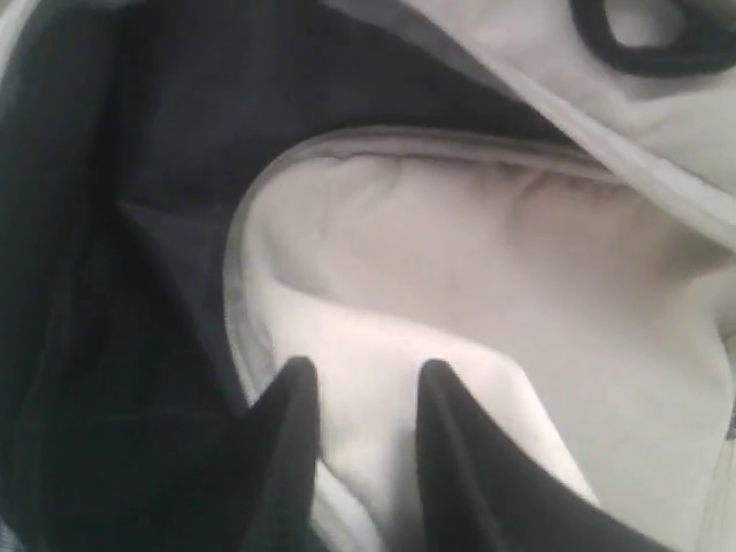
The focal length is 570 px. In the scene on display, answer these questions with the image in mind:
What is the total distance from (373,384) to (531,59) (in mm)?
84

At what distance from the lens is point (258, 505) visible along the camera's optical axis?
0.222ft

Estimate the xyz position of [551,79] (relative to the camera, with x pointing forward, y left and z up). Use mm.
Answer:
(136, -44, 41)

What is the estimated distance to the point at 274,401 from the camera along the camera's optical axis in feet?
0.314

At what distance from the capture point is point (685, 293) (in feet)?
0.597

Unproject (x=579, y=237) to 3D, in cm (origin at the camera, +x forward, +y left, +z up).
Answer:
(18.2, -6.8, 0.5)

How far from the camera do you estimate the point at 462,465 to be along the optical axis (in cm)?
7.9

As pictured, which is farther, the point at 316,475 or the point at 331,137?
the point at 331,137

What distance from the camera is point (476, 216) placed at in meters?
0.178

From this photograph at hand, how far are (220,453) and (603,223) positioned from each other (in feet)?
0.479

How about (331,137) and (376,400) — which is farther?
(331,137)

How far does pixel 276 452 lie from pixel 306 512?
0.029 meters

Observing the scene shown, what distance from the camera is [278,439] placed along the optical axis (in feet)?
0.276

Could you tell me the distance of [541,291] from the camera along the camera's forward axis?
17.7 cm

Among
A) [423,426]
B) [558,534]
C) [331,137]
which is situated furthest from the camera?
[331,137]

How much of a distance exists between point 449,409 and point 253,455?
0.108 feet

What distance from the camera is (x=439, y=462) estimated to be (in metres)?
0.093
